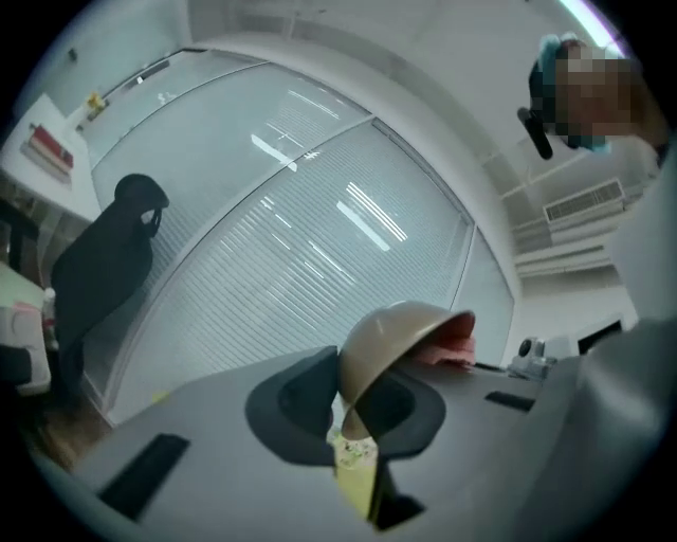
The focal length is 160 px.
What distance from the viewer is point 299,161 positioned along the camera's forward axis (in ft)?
1.989

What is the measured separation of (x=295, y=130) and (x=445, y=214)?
0.980 meters

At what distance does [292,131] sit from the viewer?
2.016 ft

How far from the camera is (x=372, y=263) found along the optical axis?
2.108 feet

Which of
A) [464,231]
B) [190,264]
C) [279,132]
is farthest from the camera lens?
[464,231]

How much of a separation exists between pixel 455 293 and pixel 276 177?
1061 mm

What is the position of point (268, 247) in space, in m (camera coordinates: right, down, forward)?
(-0.246, -0.077, 0.522)

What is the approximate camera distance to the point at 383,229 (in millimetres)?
689

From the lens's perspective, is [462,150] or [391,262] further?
[462,150]

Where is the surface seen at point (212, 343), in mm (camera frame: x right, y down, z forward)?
(-418, 244, 414)

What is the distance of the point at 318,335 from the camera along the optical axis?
20.89 inches

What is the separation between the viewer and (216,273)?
45.3cm

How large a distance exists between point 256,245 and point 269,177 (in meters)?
0.283

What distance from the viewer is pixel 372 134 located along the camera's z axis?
31.21 inches

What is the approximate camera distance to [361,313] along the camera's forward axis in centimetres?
59.2

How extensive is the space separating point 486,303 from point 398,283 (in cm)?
81.0

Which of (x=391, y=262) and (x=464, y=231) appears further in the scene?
(x=464, y=231)
